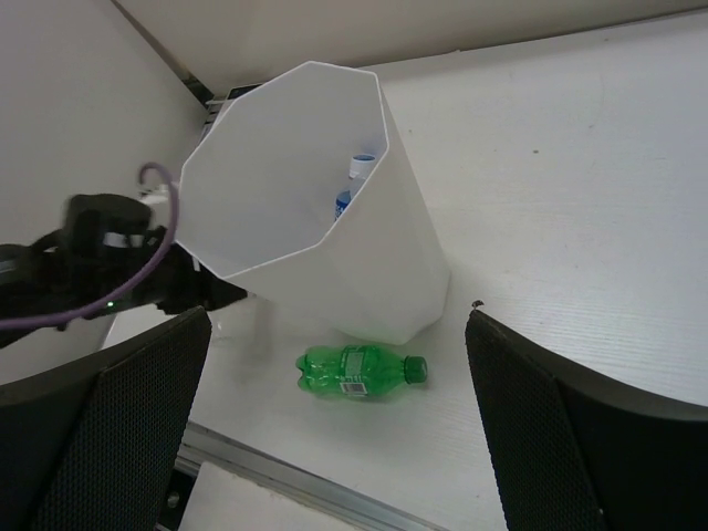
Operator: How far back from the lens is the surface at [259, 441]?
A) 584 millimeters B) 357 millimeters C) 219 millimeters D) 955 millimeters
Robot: A
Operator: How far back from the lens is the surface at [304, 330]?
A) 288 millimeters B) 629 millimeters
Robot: B
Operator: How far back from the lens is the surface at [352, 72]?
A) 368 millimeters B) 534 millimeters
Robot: A
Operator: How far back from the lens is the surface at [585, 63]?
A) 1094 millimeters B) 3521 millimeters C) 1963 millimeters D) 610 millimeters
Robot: D
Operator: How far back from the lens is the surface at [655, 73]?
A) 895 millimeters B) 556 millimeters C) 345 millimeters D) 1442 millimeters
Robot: B
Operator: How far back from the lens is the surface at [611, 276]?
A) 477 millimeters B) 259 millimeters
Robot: A
